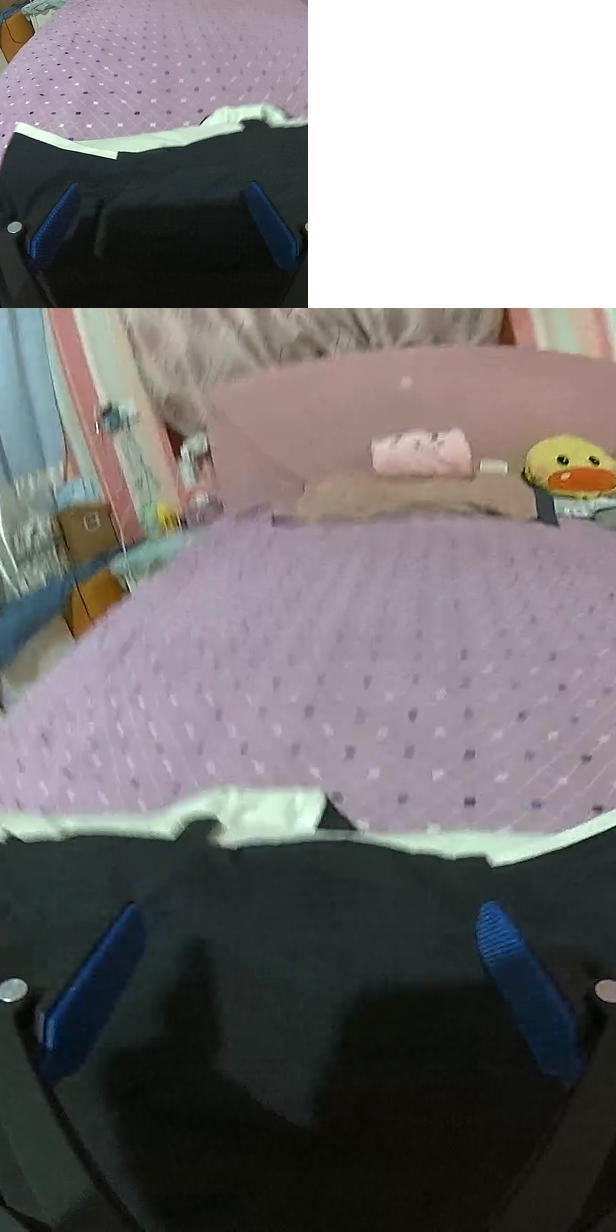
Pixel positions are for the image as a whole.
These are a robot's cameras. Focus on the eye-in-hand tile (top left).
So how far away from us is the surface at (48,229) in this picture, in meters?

approx. 0.083 m

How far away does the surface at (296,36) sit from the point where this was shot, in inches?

approx. 17.2 in

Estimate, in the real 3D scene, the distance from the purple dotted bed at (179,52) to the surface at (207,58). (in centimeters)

approx. 6.0 cm

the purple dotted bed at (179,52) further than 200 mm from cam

yes

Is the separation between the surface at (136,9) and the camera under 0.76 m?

yes

